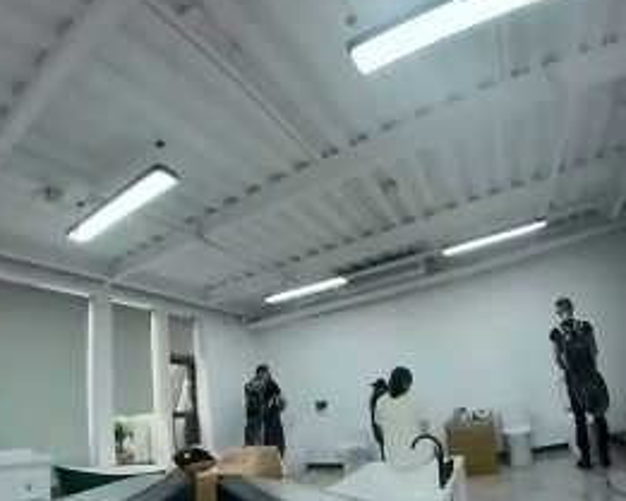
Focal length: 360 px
1. Estimate the depth separation of the spot at pixel <250, 286> relative to the spot at pixel <231, 157>.
Around 238 cm.
2. how far is it the spot at pixel <394, 228> to the spot at pixel <430, 286>
Around 133 cm.
3. What distance is the spot at pixel <430, 286> from the camera at?
Around 524 cm.
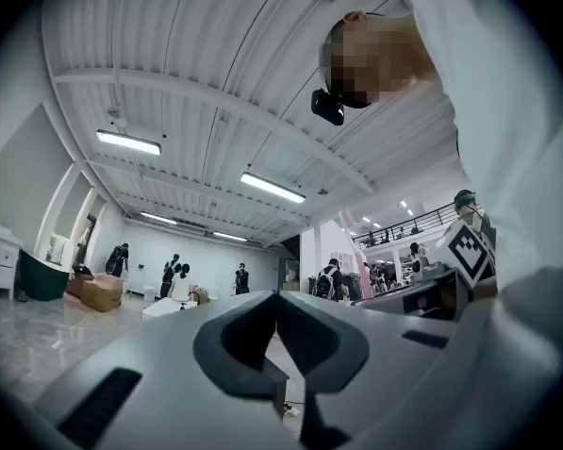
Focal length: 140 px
4. how far is it the spot at pixel <178, 306> to the spot at pixel <271, 157>
Around 293 cm.
5. What distance is the spot at pixel <301, 258> from the camera at?
Around 415 cm.
